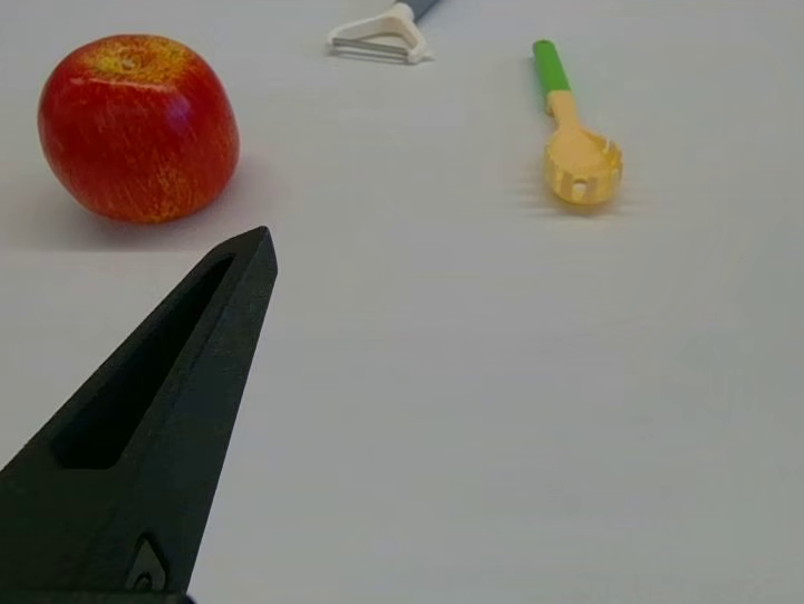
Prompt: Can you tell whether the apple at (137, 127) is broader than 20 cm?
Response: No.

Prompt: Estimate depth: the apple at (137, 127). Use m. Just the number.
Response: 0.311

